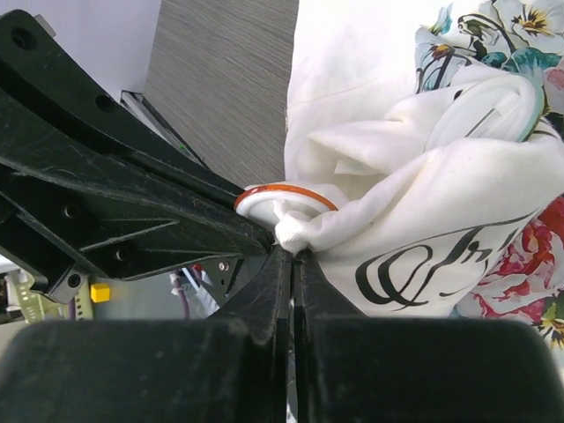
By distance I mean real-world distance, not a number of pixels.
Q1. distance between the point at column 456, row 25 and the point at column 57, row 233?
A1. The 3D distance between the point at column 456, row 25 and the point at column 57, row 233 comes to 22.4cm.

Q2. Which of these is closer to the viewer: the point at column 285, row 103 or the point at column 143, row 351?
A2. Looking at the point at column 285, row 103 and the point at column 143, row 351, the camera sits closer to the point at column 143, row 351.

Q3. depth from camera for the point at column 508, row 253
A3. In camera coordinates, the point at column 508, row 253 has a depth of 20.0cm.

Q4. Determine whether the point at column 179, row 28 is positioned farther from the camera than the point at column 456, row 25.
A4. Yep.

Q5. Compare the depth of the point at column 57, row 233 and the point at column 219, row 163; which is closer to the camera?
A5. Of the point at column 57, row 233 and the point at column 219, row 163, the one in front from the camera's view is the point at column 57, row 233.

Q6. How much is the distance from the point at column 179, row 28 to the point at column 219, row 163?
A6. The point at column 179, row 28 and the point at column 219, row 163 sit about 19.7cm from each other.

